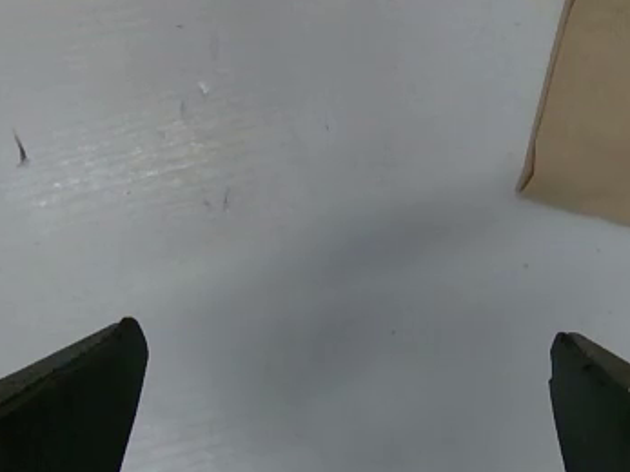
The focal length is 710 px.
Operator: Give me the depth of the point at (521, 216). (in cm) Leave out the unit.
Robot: 30.2
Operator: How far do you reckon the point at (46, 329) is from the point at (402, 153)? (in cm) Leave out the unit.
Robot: 15.9
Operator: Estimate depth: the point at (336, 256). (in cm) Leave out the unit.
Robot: 29.5
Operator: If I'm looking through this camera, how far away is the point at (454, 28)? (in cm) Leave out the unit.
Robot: 29.6
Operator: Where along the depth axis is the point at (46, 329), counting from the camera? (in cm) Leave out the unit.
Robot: 28.6
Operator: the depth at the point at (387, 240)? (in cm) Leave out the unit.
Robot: 29.7
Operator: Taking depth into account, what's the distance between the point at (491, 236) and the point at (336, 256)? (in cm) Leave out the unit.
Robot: 6.7
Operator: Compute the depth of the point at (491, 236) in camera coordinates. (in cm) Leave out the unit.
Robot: 30.1
